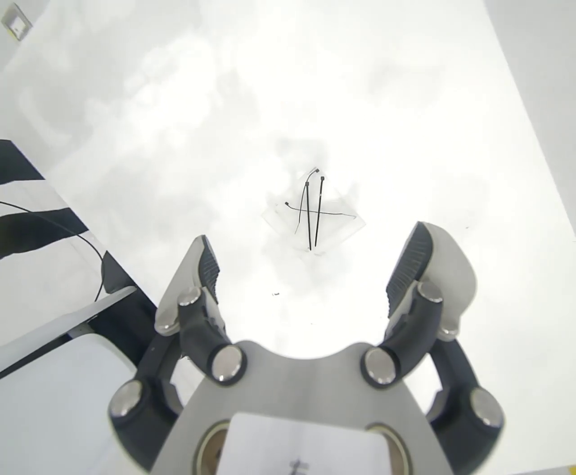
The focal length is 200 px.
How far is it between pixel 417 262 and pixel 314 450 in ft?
0.237

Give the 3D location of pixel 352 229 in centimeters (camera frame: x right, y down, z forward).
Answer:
(6.5, 1.0, 27.6)

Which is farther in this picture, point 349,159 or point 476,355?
point 476,355

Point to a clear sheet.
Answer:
(279, 217)

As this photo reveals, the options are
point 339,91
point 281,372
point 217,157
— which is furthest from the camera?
point 217,157

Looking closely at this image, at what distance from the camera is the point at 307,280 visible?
12.02 inches

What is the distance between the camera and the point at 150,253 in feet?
1.070

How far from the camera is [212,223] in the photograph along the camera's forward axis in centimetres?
30.0

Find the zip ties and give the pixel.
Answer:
(309,211)

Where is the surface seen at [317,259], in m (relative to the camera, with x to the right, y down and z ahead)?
(0.018, 0.055, 0.294)

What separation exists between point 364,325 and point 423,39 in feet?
1.215

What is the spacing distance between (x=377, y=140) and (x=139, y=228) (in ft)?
1.219

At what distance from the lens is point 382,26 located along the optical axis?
0.704 feet

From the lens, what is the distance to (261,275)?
1.026ft

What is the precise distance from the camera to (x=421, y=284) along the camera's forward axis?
0.076 metres

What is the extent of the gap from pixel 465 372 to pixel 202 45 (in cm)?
35.7

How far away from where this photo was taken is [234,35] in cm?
23.3

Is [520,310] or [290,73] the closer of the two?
[290,73]

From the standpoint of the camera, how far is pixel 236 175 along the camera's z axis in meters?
0.276
